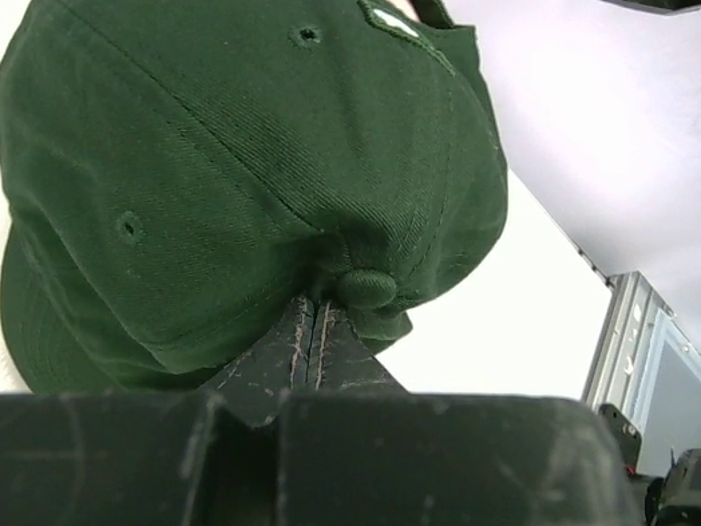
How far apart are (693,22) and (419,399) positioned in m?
0.553

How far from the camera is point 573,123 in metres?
0.566

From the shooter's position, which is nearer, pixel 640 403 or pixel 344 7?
pixel 344 7

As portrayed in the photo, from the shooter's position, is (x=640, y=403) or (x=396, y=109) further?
(x=640, y=403)

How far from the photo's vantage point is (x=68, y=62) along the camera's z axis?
4.71 inches

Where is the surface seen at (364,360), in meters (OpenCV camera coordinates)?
(0.003, 0.018, 0.097)

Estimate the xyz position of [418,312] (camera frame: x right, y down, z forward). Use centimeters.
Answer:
(6.0, 4.4, 47.3)

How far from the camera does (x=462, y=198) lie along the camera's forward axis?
14.4 cm

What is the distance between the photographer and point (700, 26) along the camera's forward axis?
1.476 feet

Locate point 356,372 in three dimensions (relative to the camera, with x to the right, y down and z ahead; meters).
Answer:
(0.001, 0.019, 0.090)

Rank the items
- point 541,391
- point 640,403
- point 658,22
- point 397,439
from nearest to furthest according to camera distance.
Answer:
point 397,439, point 658,22, point 541,391, point 640,403

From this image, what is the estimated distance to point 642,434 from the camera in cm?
61.3

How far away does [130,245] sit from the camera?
0.126 meters

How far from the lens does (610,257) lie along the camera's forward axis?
68.3 cm

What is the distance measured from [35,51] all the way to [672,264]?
707mm

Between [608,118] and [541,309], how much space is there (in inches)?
8.36

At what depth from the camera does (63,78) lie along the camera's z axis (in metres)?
0.121

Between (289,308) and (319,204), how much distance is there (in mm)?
32

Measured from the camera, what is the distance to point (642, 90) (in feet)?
1.667

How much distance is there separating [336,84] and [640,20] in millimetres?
470

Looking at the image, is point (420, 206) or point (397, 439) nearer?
point (397, 439)

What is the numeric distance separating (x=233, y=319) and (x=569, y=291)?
0.552 metres

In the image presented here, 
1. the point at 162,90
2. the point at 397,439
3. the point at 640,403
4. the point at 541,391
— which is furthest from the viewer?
the point at 640,403
